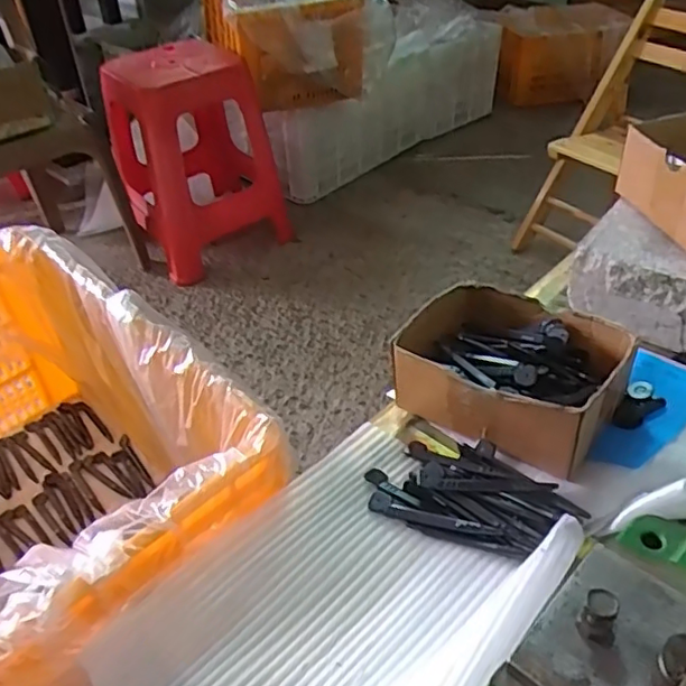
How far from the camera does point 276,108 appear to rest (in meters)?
1.694

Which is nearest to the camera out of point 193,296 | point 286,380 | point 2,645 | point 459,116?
point 2,645

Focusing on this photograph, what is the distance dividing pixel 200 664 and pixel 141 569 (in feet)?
0.269

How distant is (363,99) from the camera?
5.946ft

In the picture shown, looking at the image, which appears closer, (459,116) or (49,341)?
(49,341)

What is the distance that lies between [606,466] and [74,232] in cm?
179.6

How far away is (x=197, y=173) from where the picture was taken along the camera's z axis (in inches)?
74.60

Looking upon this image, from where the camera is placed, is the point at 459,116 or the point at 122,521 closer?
the point at 122,521

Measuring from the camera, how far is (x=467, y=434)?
532mm

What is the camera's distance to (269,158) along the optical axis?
1.722 m

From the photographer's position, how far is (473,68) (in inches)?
85.74

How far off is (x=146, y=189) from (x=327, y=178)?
1.685ft

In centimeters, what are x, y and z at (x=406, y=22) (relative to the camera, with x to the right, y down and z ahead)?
(20.2, -102.0, 212.0)

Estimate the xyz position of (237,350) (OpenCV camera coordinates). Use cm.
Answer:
(-23.4, 1.6, 146.7)

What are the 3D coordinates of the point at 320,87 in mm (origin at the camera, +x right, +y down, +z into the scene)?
(-59, -658, 1718)

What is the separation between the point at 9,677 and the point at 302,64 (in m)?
1.493

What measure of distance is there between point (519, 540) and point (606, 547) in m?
0.062

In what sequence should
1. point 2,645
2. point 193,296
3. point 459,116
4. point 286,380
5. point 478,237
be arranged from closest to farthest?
point 2,645, point 286,380, point 193,296, point 478,237, point 459,116

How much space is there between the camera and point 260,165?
1664mm

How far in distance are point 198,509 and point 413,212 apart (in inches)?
61.56

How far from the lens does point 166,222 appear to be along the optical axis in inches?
62.74

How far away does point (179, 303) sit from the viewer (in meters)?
1.625

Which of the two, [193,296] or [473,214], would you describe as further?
[473,214]
